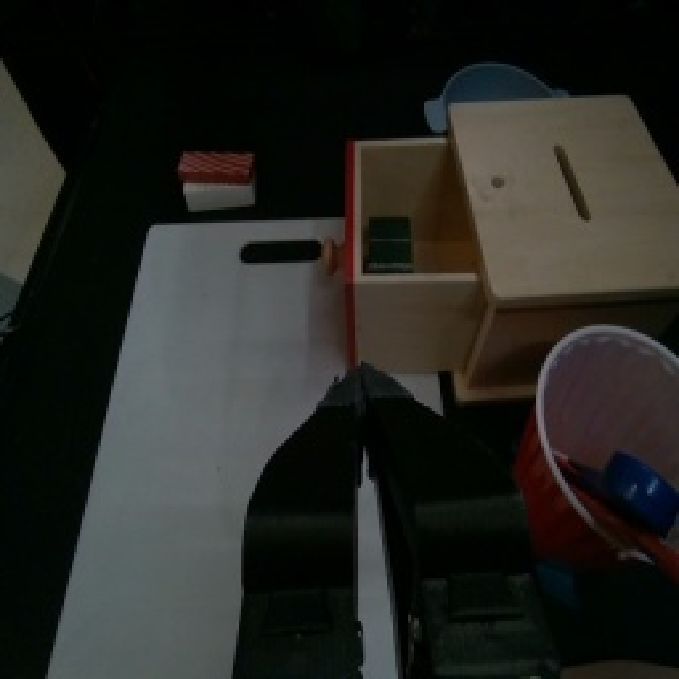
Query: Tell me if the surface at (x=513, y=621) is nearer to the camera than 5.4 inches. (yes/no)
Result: yes
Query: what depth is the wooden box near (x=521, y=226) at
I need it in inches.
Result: 11.4
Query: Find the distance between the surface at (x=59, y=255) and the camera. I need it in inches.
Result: 17.0
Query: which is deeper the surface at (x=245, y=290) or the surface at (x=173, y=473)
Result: surface at (x=245, y=290)
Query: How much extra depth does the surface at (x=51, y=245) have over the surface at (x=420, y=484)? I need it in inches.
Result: 14.1
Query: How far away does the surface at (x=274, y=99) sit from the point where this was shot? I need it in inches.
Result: 22.2
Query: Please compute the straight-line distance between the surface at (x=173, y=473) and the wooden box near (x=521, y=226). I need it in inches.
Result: 11.6
